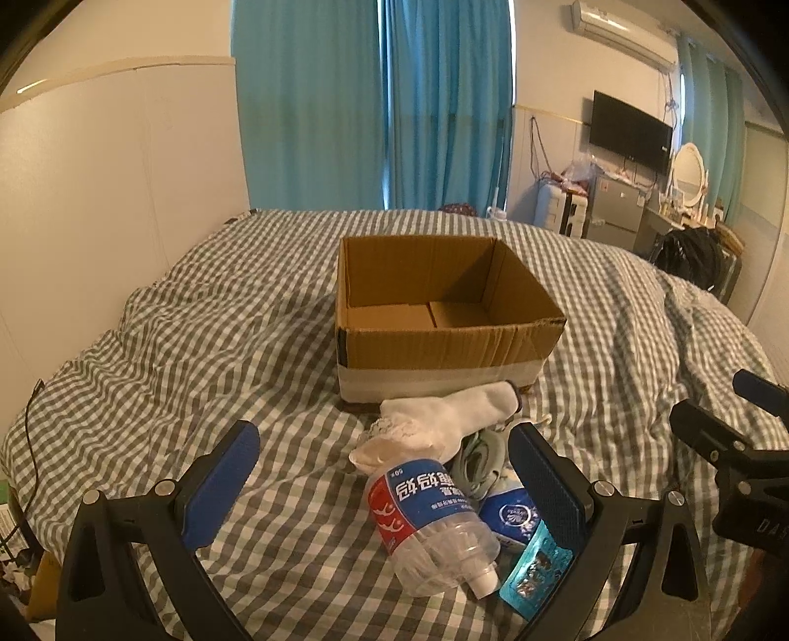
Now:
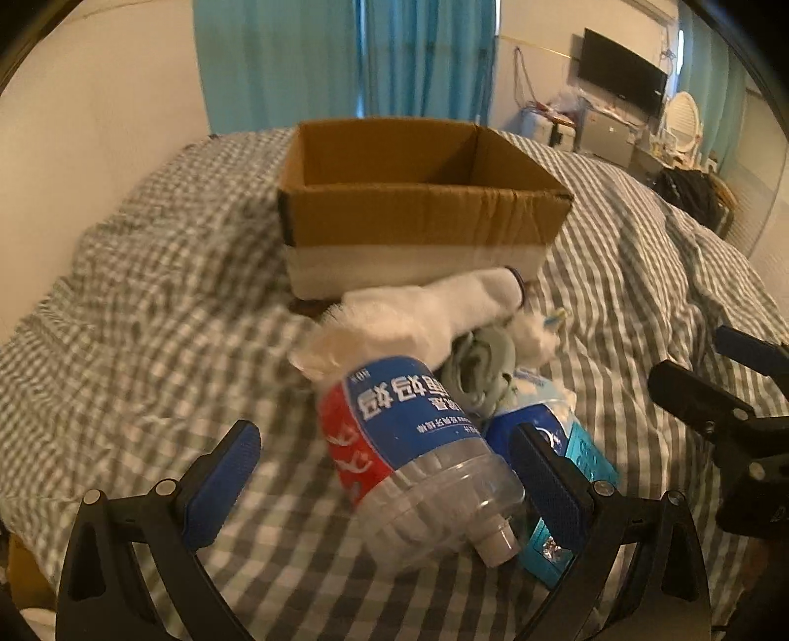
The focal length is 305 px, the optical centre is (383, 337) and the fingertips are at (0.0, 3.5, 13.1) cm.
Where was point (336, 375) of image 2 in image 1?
[381, 471]
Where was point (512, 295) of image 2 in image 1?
[510, 403]
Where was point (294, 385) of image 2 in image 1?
[343, 469]
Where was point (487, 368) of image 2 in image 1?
[484, 464]
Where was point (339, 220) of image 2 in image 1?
[382, 353]
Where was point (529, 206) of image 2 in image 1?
[528, 335]
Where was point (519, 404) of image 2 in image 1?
[507, 487]
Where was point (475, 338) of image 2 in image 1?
[479, 438]
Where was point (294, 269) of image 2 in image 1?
[344, 381]
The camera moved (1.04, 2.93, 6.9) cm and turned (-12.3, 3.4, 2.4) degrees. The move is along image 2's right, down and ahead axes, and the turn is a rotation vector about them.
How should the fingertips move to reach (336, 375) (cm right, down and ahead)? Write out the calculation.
Match in image 1: (381, 471)
Lens distortion: small
With the camera's turn undone = (381, 471) rotated by (12.3, -3.4, -2.4) degrees = (367, 399)
Shift in x = 367 - 336 = 31 px
Pixels from centre = 367 - 383 = -16 px
Depth = (focal length * move right - pixels from centre * move ahead) / shift = (305 * 1.04 - (-16) * 6.9) / 31 = (317.2 - (-110.4)) / 31 = 427.6 / 31 = 13.8 cm
Right of the camera = (x - centre x) * depth / focal length = (336 - 383) * 13.8 / 305 = -2.1 cm
Down from the camera = (y - centre y) * depth / focal length = (375 - 337) * 13.8 / 305 = 1.7 cm
Offset = (right, down, depth) - fingertips = (-2.1, 1.7, 13.8) - (0.0, 3.5, 13.1) = (-2.1, -1.8, 0.7) cm
Would the fingertips close on that exact spot? maybe
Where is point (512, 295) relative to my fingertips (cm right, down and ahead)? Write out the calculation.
Match in image 1: (510, 403)
Lens distortion: too large to triangulate
Depth by eye ≈ 19.8 cm
Right of the camera ≈ 9.1 cm
Down from the camera ≈ -2.9 cm
Offset = (right, down, depth) - fingertips = (9.1, -2.9, 19.8) - (0.0, 3.5, 13.1) = (9.1, -6.4, 6.7) cm
Would the fingertips close on that exact spot? no
